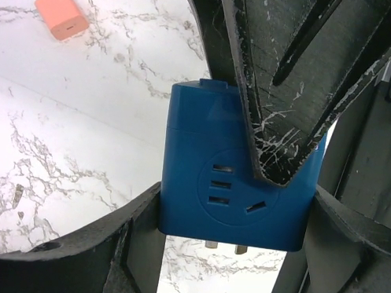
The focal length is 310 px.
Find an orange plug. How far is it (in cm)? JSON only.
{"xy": [61, 13], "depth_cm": 35.5}
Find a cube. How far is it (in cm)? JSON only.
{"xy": [218, 188], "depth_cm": 11.7}
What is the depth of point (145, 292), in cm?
10.7
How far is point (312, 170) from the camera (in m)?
0.118
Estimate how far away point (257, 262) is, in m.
0.346
